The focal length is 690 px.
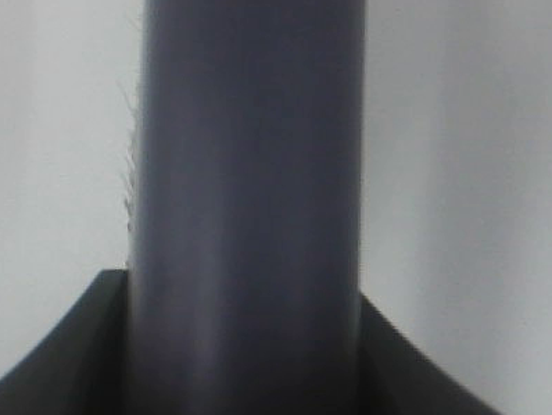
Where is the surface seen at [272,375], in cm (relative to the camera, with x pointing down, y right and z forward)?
(2.3, -0.1, 9.8)

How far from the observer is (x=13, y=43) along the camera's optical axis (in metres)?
0.29

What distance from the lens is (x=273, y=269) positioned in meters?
0.10

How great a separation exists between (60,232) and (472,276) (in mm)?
169

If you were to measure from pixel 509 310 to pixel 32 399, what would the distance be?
0.24 m

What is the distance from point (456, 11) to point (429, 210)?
7.8cm

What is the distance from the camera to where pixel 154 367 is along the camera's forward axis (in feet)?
0.32

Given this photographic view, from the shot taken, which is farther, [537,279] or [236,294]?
[537,279]

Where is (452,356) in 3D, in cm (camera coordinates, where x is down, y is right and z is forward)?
(5.7, 6.8, 28.8)

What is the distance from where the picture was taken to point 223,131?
0.10 meters

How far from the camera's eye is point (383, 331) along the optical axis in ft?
0.32

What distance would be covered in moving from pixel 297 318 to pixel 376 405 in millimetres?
19

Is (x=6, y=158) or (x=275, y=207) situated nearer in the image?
(x=275, y=207)

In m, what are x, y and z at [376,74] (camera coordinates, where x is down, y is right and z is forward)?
(-0.053, 0.040, 0.278)

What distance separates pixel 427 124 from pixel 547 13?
0.199 feet

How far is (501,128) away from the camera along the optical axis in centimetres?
27.7

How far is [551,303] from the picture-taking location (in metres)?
0.28

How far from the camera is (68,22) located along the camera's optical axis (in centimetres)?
28.3

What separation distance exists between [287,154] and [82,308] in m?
0.04

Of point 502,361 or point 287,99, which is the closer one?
point 287,99

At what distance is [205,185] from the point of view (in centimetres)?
9.8
